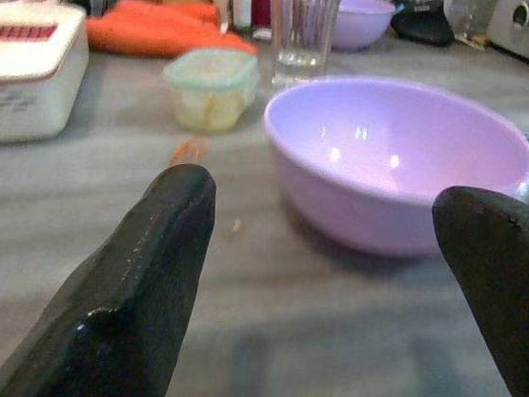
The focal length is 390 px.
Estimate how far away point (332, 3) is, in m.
0.370
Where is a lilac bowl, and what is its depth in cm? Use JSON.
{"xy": [369, 149], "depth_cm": 26.3}
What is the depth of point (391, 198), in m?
0.153
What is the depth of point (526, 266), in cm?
6.8
